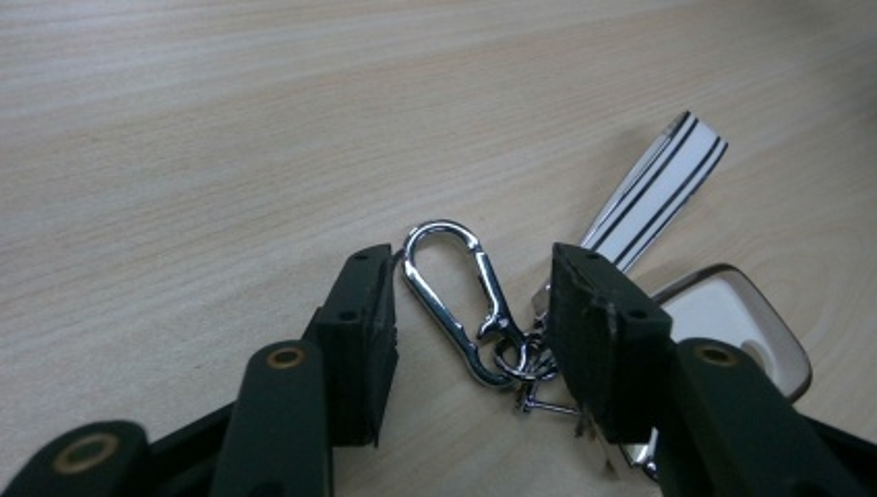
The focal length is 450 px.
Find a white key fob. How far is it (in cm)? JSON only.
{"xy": [741, 319], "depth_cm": 12.5}
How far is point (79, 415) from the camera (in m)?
0.09
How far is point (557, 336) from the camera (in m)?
0.09
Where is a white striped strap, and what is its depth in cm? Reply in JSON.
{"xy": [662, 191], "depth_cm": 13.4}
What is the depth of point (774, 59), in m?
0.22
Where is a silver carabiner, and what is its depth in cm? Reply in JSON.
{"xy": [456, 301], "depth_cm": 11.9}
